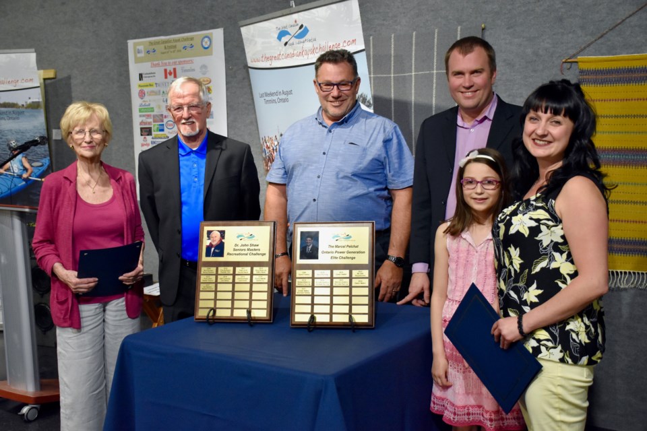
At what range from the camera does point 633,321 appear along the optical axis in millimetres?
2844

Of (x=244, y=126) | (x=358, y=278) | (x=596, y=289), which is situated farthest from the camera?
(x=244, y=126)

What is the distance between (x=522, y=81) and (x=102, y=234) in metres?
2.12

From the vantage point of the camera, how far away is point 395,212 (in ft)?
7.61

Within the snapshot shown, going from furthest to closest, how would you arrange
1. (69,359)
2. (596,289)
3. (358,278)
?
(69,359) → (358,278) → (596,289)

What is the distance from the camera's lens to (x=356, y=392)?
1.37 meters

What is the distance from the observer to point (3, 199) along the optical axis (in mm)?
3383

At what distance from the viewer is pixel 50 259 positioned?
2404 mm

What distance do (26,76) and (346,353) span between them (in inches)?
132

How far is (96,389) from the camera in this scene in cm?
251

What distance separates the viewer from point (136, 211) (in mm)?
2600

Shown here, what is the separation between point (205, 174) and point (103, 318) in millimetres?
754

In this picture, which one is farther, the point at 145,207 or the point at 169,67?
the point at 169,67

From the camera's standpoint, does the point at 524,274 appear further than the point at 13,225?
No

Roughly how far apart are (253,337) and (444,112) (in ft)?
3.81

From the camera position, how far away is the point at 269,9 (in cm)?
372

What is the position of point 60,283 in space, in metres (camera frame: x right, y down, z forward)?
(-1.08, 0.28, 2.41)

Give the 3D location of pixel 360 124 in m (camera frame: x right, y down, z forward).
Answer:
(0.15, -0.36, 2.34)

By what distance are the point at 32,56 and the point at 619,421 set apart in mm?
4034

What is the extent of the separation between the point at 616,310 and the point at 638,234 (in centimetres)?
40

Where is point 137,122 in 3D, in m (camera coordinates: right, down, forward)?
(-1.36, -0.67, 4.28)

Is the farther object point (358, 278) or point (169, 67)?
point (169, 67)

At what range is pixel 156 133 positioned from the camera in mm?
4219
